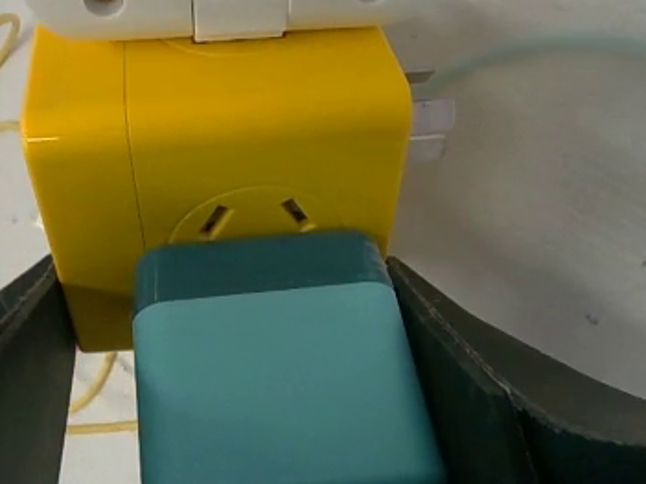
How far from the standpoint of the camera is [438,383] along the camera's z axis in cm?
10.4

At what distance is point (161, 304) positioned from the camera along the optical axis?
0.108 metres

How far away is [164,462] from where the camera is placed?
95 mm

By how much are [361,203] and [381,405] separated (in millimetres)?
33

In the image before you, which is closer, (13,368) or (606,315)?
(13,368)

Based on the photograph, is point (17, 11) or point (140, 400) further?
point (17, 11)

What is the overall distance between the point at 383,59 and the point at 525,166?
0.069m

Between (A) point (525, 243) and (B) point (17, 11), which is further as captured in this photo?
(B) point (17, 11)

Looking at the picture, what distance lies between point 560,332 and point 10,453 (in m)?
0.123

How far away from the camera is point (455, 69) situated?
0.174 metres

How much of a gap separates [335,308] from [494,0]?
93 millimetres

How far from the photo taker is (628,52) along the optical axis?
0.155m

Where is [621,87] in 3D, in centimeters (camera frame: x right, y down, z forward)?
(6.2, -3.3, 15.7)

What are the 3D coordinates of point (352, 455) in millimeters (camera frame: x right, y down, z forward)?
(4, 28, 98)

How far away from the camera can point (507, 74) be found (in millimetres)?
168

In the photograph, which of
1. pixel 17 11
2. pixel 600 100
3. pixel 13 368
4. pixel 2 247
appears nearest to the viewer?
pixel 13 368

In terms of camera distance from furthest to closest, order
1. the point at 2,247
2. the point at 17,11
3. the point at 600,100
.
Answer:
the point at 2,247, the point at 17,11, the point at 600,100

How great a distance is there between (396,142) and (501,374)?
3.9 cm

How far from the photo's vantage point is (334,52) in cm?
11.2

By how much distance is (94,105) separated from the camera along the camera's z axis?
0.332 feet

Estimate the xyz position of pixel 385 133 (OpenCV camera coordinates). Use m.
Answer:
(0.009, -0.016, 0.110)

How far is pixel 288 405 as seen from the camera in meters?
0.101

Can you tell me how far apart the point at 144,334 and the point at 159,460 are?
19mm
